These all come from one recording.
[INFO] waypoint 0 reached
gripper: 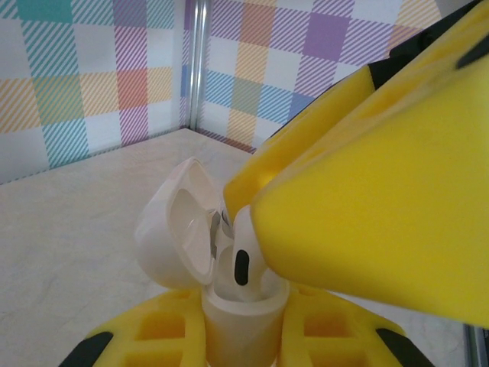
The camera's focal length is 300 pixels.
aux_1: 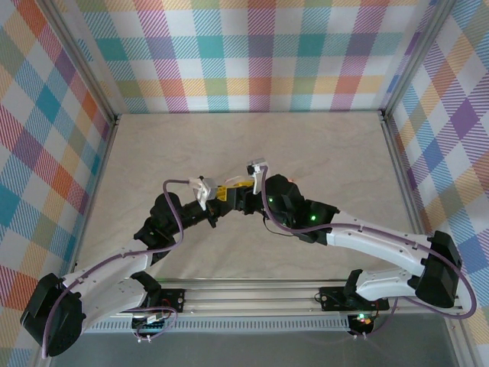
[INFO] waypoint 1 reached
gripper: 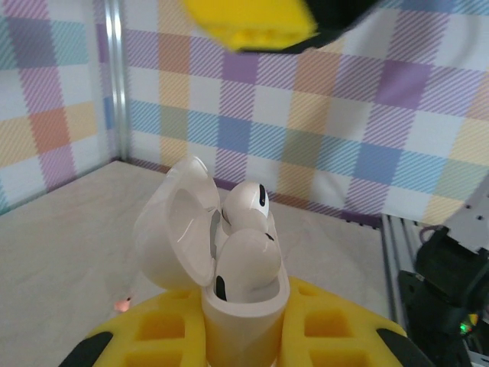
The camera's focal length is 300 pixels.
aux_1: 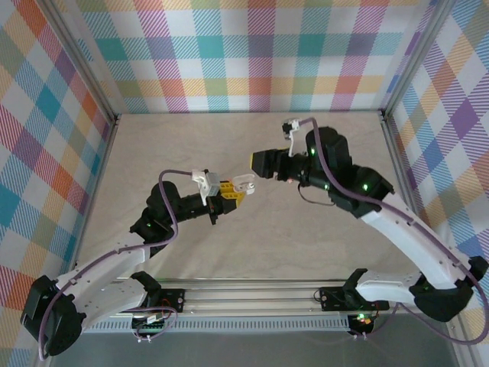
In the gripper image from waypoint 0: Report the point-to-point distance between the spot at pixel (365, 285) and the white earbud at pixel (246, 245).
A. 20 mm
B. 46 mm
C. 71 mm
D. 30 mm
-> D.
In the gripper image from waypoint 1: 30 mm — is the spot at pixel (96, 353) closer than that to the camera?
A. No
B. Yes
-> A.
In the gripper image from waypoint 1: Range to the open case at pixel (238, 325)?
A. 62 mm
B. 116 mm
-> A.
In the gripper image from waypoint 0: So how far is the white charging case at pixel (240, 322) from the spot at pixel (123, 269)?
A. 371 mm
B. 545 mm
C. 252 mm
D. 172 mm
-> A.
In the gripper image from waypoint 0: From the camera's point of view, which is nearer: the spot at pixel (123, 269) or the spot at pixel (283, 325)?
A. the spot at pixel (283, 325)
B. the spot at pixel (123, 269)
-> A.
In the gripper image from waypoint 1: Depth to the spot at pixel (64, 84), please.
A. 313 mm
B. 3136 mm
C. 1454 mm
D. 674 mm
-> D.
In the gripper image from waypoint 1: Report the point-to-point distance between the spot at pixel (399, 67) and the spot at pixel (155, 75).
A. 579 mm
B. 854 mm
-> A.
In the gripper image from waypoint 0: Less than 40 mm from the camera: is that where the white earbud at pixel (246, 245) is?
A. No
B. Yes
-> A.
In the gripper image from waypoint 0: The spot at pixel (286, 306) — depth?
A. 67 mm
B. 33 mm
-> A.
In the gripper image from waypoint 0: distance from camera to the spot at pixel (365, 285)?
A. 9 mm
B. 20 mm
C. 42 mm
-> C.
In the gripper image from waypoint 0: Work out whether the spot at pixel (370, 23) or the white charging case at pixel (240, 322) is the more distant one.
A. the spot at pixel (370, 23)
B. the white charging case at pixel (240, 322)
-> A.
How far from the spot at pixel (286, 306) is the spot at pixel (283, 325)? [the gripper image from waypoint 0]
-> 6 mm.
